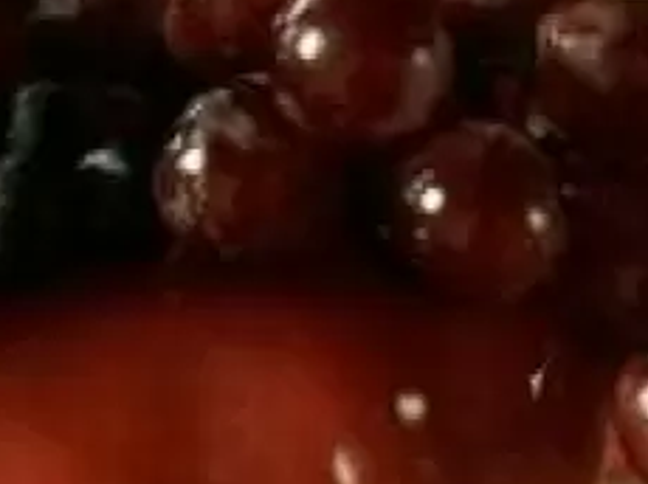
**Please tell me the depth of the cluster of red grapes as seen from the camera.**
~587 millimetres

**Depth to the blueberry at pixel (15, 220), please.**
~576 millimetres

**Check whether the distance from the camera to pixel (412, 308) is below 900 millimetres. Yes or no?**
yes

